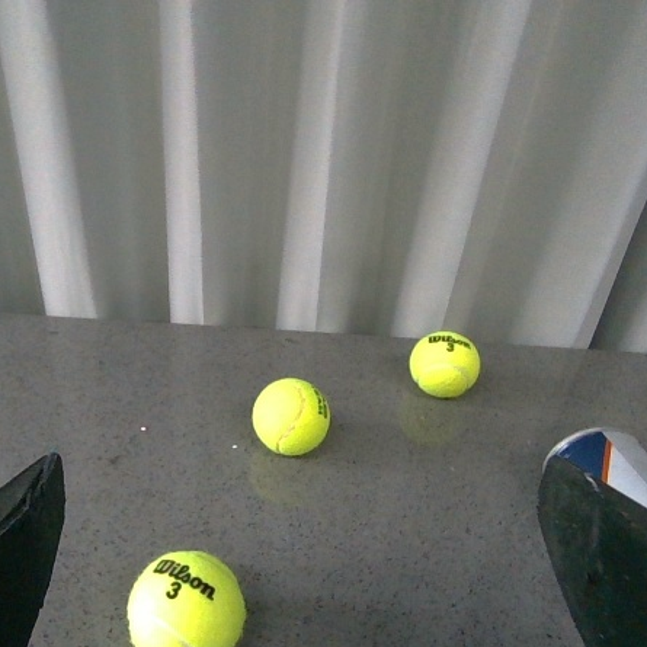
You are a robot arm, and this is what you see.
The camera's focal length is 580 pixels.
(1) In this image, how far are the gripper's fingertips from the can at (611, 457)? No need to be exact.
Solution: 39 cm
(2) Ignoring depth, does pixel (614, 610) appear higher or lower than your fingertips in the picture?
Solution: lower
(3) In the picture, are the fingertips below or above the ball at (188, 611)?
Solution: above
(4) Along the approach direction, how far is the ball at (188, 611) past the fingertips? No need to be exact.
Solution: 13 cm
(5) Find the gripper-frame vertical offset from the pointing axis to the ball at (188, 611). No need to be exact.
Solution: 21 cm down
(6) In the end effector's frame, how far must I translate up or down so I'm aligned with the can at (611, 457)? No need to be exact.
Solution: 19 cm down
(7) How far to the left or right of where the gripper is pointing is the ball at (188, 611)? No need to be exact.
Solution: 4 cm left
